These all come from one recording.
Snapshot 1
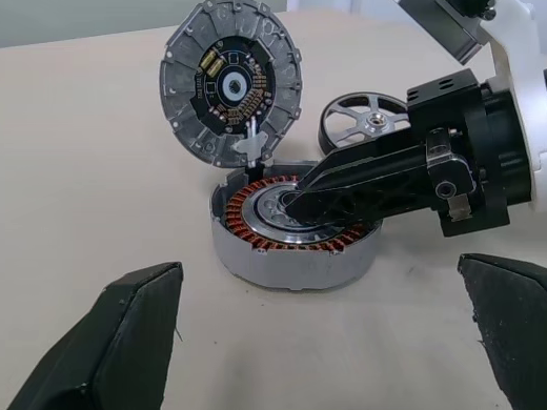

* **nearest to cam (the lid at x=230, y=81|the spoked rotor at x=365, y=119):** The lid
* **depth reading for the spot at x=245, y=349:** 6 inches
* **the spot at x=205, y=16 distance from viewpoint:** 8 inches
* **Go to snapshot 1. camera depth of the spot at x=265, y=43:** 8 inches
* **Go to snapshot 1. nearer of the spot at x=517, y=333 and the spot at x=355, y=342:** The spot at x=517, y=333
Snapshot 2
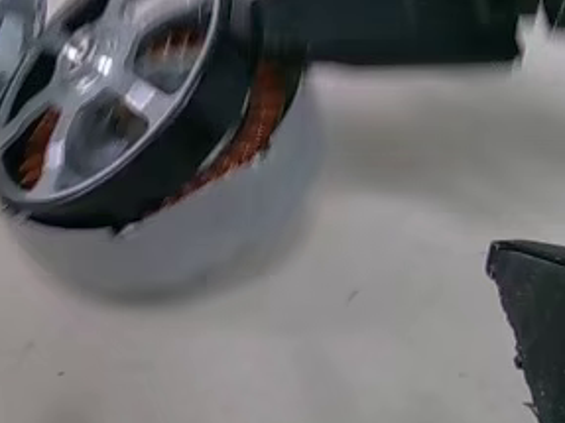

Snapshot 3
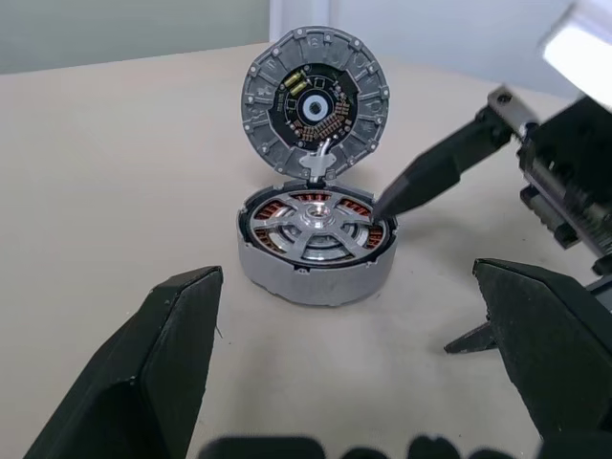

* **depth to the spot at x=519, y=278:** 3 inches
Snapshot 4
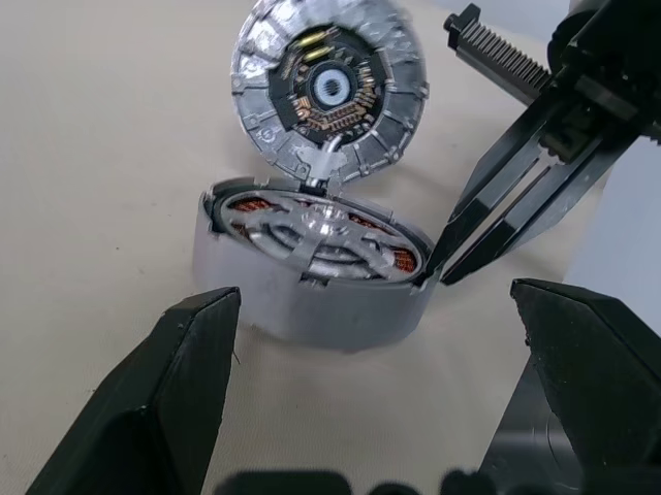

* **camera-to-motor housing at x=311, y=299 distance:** 5 inches
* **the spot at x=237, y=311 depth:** 4 inches
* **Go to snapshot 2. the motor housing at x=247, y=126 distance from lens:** 7 inches
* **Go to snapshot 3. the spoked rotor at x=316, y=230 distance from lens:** 8 inches
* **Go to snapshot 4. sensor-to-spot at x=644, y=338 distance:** 3 inches
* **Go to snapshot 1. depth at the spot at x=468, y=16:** 6 inches
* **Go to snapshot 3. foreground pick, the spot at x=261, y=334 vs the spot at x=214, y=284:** The spot at x=214, y=284
